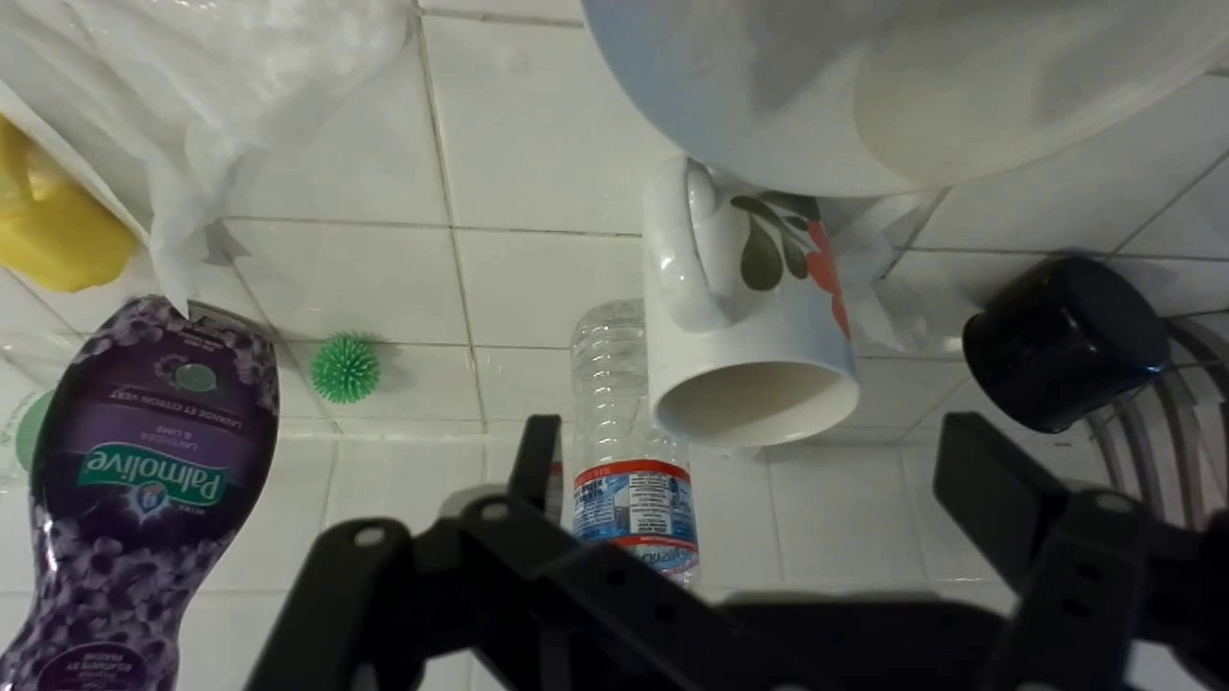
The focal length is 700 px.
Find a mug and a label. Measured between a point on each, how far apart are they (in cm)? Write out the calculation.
Mug: pixel (753, 380), depth ≈ 31.5 cm
Label: pixel (634, 492), depth ≈ 32.6 cm
Offset in the image plane ≈ 7.5 cm
Depth offset = 32.6 - 31.5 = 1.1 cm
Distance = √(offset in the image plane² + depth offset²) = √(7.5² + 1.1²) = 7.6 cm
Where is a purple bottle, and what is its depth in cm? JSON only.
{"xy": [159, 428], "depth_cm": 33.9}
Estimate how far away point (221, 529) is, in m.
0.351
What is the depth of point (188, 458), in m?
0.345
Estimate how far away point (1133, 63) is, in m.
0.224
